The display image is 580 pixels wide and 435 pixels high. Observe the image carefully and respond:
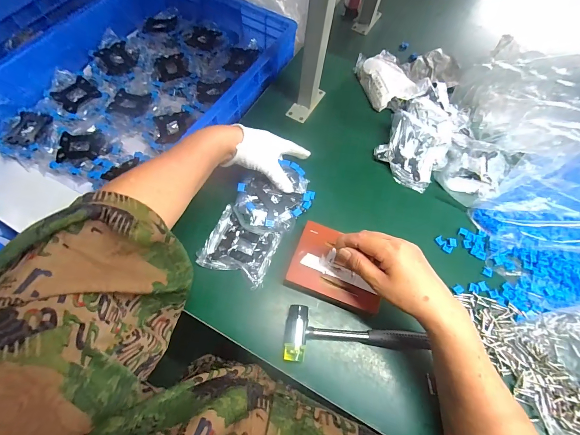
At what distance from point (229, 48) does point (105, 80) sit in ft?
0.923

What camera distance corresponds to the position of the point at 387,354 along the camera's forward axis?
41.9 cm

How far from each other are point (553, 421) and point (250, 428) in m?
0.414

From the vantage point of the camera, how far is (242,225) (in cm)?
48.0

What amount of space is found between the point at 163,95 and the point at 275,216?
0.403 metres

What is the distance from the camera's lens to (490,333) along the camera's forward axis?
0.439 m

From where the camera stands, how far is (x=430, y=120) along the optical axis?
547 millimetres

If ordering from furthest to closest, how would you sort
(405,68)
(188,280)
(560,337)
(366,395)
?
(405,68) > (560,337) > (366,395) > (188,280)

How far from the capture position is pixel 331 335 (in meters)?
0.411

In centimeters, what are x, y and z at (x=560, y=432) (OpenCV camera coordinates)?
(35.4, 28.2, 38.8)

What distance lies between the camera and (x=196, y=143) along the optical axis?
15.37 inches

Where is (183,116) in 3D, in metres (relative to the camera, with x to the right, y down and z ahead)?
(-0.215, -0.205, 0.599)

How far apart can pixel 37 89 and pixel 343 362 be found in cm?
78.2

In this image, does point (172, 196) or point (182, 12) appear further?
point (182, 12)

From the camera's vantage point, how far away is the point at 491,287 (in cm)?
47.1

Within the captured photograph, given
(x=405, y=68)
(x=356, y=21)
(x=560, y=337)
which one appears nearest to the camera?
(x=560, y=337)

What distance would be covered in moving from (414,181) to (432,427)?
1.220ft

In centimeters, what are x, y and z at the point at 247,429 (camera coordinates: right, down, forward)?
(-3.8, 18.8, 26.2)

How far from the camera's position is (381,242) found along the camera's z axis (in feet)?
1.151

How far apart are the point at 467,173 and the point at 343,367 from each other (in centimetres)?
39.8

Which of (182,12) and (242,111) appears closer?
(242,111)

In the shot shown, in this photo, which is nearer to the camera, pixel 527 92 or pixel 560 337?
pixel 560 337

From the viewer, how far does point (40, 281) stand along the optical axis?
23.3 centimetres
